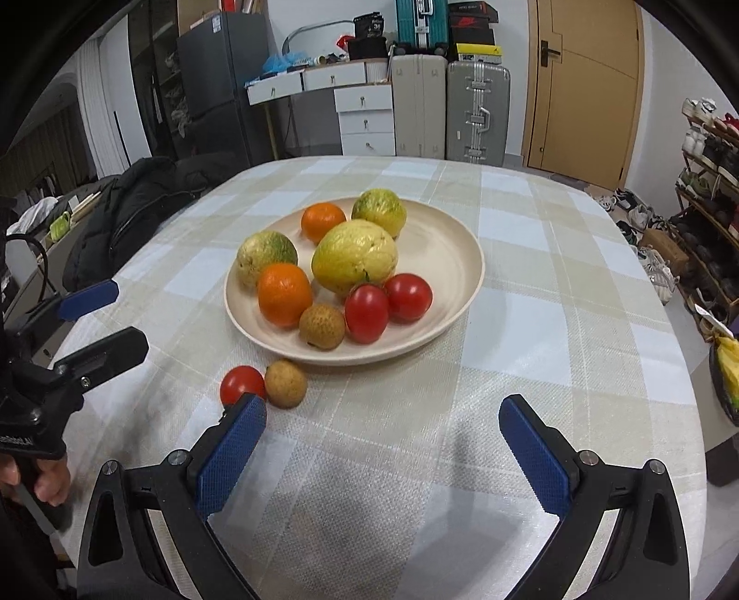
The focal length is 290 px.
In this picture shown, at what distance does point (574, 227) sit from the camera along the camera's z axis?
0.282 meters

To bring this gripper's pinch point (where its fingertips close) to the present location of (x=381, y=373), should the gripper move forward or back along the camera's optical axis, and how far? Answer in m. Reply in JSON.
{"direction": "forward", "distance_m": 0.038}

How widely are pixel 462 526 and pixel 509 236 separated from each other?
0.260 m

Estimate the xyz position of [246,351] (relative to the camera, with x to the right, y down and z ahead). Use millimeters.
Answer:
(-96, 23, 184)

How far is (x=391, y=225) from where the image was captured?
230 mm

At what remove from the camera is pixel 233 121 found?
1.490 meters

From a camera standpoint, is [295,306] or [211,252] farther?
[211,252]

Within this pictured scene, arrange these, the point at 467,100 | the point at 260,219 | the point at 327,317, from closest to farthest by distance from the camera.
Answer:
the point at 327,317 → the point at 260,219 → the point at 467,100

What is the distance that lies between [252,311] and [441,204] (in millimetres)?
241

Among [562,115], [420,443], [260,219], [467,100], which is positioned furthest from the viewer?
[562,115]

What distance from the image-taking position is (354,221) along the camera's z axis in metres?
0.180

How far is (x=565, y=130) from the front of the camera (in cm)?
150.3

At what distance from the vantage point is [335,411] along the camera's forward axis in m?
0.152

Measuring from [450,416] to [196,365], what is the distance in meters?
0.179

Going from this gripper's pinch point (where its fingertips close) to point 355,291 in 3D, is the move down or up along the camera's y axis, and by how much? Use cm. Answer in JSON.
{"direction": "up", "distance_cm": 5.2}

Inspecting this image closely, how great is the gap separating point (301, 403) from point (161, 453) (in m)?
0.108

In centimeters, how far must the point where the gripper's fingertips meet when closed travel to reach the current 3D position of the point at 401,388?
3.3

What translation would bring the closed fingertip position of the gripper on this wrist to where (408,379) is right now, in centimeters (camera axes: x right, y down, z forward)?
(1.4, -0.1, 3.5)

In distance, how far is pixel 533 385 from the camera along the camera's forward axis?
0.503 feet

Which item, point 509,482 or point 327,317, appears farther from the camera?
point 327,317

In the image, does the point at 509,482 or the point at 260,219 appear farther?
the point at 260,219

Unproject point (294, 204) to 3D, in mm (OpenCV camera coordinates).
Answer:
(-118, -154, 345)

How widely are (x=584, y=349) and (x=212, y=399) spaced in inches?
10.25

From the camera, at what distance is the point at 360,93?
1.324 meters

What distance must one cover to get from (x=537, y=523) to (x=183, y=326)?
0.290m

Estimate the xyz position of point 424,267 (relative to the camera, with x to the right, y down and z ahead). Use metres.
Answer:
(0.035, -0.042, 0.227)

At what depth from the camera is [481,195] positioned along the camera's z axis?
331 millimetres
